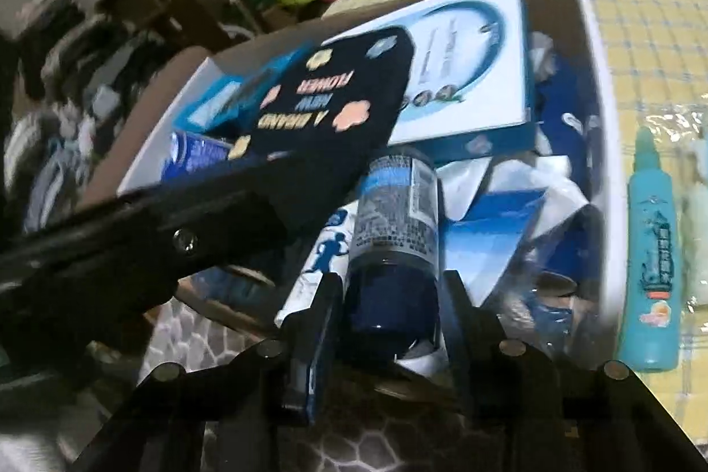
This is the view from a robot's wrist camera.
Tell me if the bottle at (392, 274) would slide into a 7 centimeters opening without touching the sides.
yes
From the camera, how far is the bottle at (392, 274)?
Approximately 11.3 centimeters.
